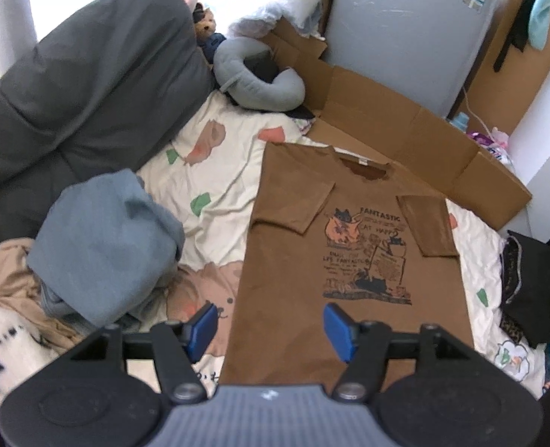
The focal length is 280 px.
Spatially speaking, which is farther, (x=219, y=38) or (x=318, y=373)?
(x=219, y=38)

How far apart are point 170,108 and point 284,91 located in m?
0.30

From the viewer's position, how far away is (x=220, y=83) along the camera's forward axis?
2.156ft

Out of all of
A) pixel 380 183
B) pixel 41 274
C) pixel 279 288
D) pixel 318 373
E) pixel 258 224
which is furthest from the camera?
pixel 380 183

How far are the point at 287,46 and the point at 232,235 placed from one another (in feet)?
2.03

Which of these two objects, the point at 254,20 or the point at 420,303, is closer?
the point at 420,303

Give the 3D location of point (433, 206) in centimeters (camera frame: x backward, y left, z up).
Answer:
(-68.4, -44.0, 5.5)

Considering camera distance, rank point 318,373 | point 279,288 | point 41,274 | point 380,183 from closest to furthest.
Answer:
point 41,274
point 318,373
point 279,288
point 380,183

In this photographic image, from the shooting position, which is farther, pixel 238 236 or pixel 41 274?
pixel 238 236

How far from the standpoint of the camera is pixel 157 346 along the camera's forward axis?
2.89 inches

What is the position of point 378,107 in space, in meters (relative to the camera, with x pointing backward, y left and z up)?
(-0.745, -0.310, 0.352)

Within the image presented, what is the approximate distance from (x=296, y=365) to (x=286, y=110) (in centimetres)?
64.3

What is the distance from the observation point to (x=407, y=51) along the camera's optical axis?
59.6 cm

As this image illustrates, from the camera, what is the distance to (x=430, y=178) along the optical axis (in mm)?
777

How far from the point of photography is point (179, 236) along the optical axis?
0.41 metres

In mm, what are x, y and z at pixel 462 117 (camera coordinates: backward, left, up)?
(-673, -581, 342)

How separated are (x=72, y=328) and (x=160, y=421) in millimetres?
455

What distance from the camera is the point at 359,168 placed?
2.356 ft

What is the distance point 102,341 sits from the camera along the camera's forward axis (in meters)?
0.07

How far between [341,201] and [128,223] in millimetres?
463

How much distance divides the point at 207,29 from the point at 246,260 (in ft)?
2.12

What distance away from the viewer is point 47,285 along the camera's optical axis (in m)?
0.30

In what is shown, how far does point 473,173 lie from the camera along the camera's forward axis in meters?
0.66
